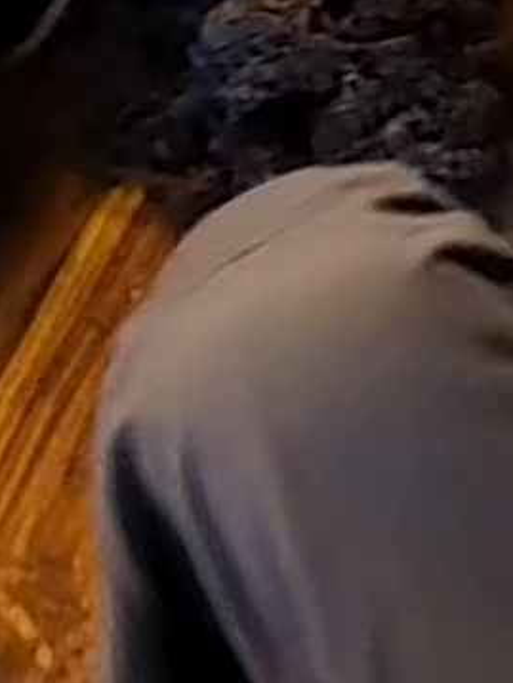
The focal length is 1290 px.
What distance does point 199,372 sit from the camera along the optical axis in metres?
0.34

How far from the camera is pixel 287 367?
33.0 cm

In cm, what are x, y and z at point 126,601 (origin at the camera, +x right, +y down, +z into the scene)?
(-3.7, 7.4, 38.0)

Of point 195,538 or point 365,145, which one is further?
point 365,145

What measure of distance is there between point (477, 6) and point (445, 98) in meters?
0.08

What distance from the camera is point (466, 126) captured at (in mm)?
825

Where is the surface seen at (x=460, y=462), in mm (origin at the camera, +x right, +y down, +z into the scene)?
(50, 29, 322)

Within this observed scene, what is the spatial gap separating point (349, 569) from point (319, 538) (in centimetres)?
1.0

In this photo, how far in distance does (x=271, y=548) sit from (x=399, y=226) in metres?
0.09

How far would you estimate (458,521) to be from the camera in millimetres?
321

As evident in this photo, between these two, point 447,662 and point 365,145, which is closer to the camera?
point 447,662

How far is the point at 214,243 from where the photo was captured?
0.36 metres

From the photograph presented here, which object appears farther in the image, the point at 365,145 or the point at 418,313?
the point at 365,145

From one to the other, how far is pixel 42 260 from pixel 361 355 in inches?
21.88

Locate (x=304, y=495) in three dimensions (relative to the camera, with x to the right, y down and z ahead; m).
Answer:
(0.012, 0.037, 0.324)

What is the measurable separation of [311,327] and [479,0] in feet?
1.94

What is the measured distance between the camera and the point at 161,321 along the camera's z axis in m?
0.35

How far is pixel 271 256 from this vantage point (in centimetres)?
34.6

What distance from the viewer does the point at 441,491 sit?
32.1 centimetres

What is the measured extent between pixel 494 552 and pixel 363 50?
1.840ft

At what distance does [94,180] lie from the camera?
0.86 metres
